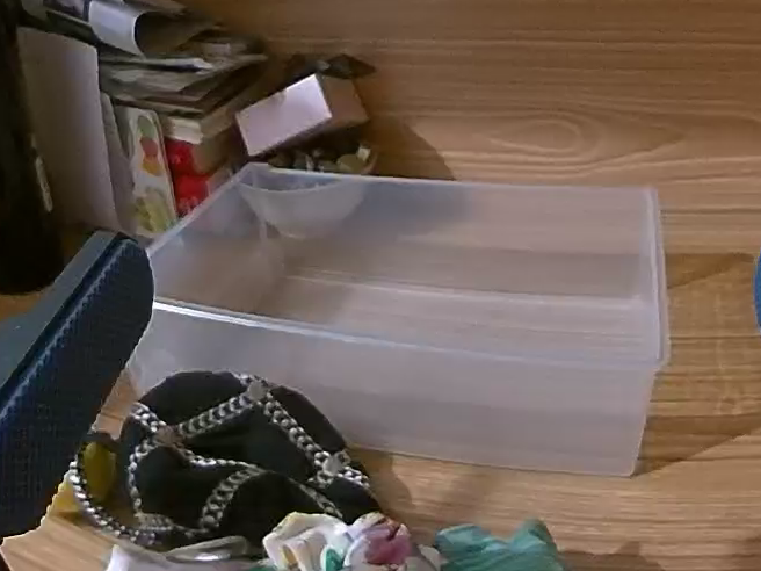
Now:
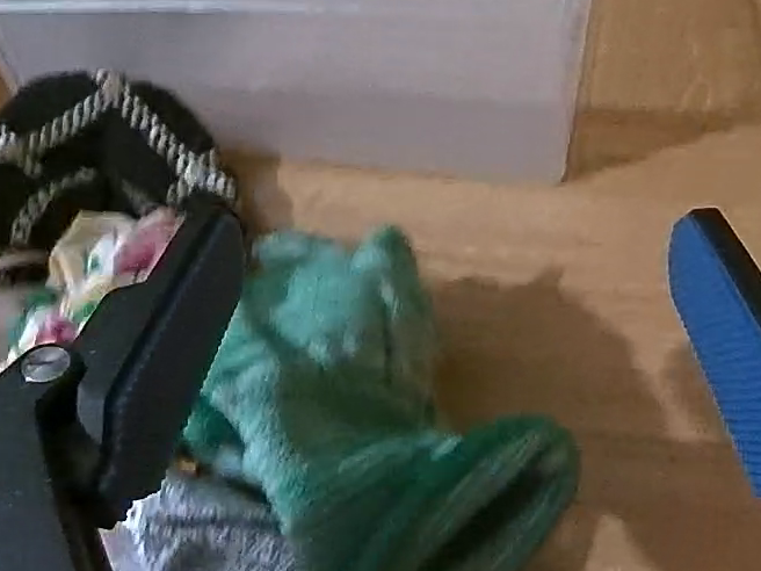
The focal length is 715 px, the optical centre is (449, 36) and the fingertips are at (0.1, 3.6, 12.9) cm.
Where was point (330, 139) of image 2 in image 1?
[435, 442]
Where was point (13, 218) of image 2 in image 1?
[200, 503]
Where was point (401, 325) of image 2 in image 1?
out of view
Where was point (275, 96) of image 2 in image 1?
[386, 404]
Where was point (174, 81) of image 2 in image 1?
[303, 387]
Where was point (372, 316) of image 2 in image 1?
out of view
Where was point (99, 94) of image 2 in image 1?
[244, 395]
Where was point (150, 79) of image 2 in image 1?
[286, 385]
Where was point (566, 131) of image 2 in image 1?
[641, 437]
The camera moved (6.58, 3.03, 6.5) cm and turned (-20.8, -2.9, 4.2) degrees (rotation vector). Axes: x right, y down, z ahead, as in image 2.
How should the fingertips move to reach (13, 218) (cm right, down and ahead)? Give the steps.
In image 1: (200, 503)
Lens distortion: too large to triangulate
Depth ≈ 21.7 cm
Right of the camera ≈ -15.7 cm
Down from the camera ≈ 6.6 cm
Offset = (right, down, depth) − fingertips = (-15.7, 6.6, 21.7) − (0.1, 3.6, 12.9) = (-15.8, 3.0, 8.8) cm
Between the fingers? no
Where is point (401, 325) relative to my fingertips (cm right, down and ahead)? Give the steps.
In image 1: out of view, so can't triangulate
Depth ≈ 13.7 cm
Right of the camera ≈ -1.0 cm
Down from the camera ≈ 5.9 cm
Offset = (right, down, depth) − fingertips = (-1.0, 5.9, 13.7) − (0.1, 3.6, 12.9) = (-1.1, 2.3, 0.8) cm
Between the fingers? no
